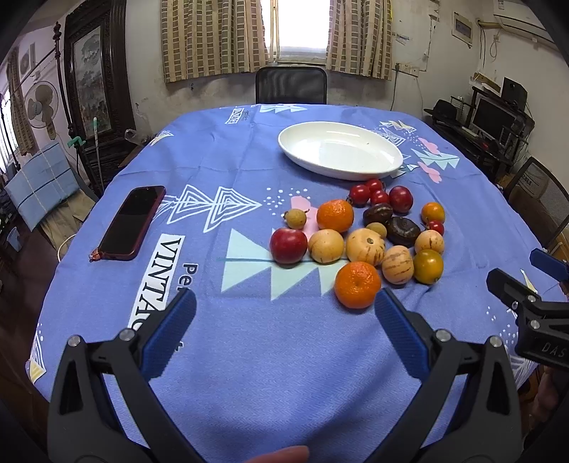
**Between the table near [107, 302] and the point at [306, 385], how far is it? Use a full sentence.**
The actual distance between the point at [306, 385] and the table near [107, 302] is close to 23.4cm.

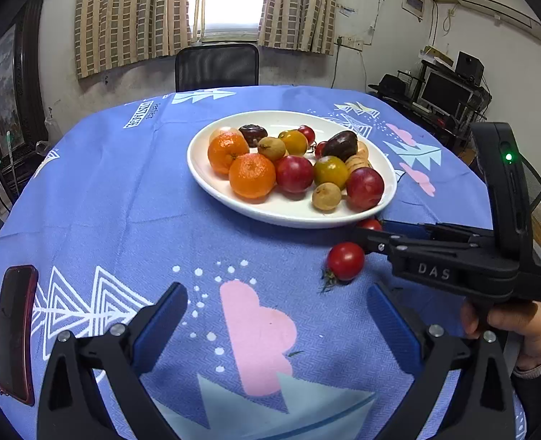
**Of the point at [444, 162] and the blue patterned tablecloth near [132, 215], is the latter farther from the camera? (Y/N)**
N.

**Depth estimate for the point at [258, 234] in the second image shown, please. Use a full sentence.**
The camera sees the point at [258, 234] in the second image shown at a depth of 19.3cm.

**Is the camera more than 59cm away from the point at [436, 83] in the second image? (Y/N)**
Y.

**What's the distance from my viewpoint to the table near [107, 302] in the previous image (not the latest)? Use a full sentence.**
Along the camera's viewing axis, the table near [107, 302] in the previous image (not the latest) is 18.2cm out.

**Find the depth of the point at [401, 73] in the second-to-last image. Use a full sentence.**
The camera's distance to the point at [401, 73] in the second-to-last image comes out to 114.0cm.

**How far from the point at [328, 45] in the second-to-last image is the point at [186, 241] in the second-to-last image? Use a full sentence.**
distance from the point at [186, 241] in the second-to-last image to the point at [328, 45] in the second-to-last image is roughly 137.9cm

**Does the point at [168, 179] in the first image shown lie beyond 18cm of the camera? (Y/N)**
Y.

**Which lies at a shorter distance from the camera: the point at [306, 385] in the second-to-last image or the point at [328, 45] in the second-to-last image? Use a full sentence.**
Between the point at [306, 385] in the second-to-last image and the point at [328, 45] in the second-to-last image, the one more in the foreground is the point at [306, 385] in the second-to-last image.

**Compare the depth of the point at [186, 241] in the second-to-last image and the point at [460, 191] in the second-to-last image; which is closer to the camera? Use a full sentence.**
The point at [186, 241] in the second-to-last image and the point at [460, 191] in the second-to-last image differ in depth, and the closer of them is the point at [186, 241] in the second-to-last image.

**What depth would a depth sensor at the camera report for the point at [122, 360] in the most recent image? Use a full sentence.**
The point at [122, 360] in the most recent image appears at a camera distance of 4.8cm.

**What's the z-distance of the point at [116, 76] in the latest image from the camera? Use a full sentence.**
The camera is separated from the point at [116, 76] in the latest image by 82.3cm.

